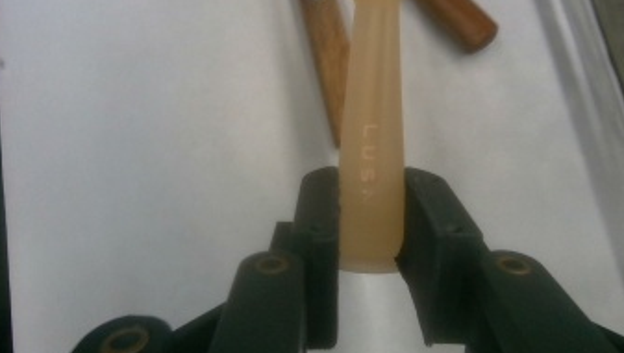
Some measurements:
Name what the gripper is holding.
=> A translucent beige plastic handle
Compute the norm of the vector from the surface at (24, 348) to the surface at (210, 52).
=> 12.3 cm
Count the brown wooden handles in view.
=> Two
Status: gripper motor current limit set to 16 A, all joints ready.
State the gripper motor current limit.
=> 16 A
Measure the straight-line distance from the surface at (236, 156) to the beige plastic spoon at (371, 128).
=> 8.3 cm
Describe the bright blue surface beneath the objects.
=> The surface beneath the objects is white or pale grey, not bright blue.
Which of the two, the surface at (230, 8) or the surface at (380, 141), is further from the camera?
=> the surface at (230, 8)
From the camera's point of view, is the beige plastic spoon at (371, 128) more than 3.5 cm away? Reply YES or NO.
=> YES
